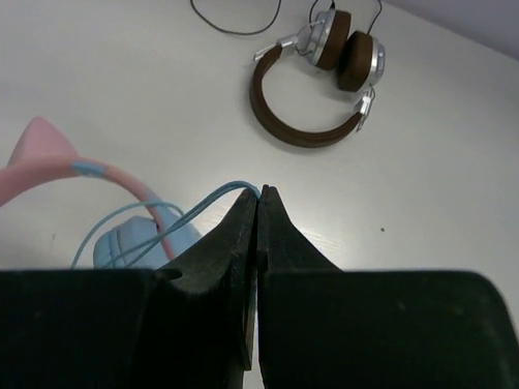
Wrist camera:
[request] A vertical partition drawn in the image halfway between the pink cat-ear headband and the headphones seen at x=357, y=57 splits the picture in two. Which part holds the headphones: left or right?
[reply] right
[request] Is it correct to say that the pink cat-ear headband sits farther from the camera than the headphones?
[reply] no
[request] Would denying that the pink cat-ear headband is to the left of the headphones be a mistake?
[reply] yes
